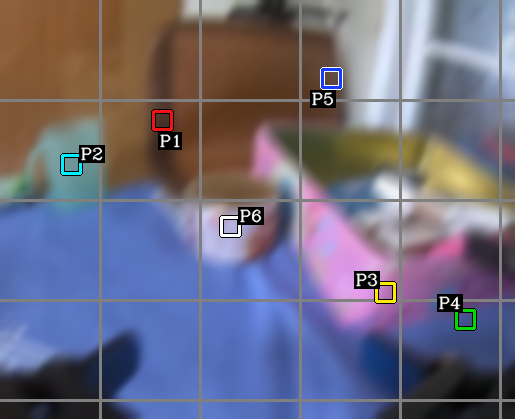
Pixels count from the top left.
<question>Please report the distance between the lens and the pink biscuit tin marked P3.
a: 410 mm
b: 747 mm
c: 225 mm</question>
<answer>c</answer>
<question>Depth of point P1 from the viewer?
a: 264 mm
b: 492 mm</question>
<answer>b</answer>
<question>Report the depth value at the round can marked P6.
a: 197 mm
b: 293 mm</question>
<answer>b</answer>
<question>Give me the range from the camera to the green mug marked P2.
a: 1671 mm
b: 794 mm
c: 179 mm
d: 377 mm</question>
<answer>d</answer>
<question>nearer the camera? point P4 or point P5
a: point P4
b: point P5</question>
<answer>a</answer>
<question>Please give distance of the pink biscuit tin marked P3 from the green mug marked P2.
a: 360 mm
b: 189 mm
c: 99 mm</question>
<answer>a</answer>
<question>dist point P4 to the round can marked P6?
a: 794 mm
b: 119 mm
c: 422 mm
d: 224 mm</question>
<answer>d</answer>
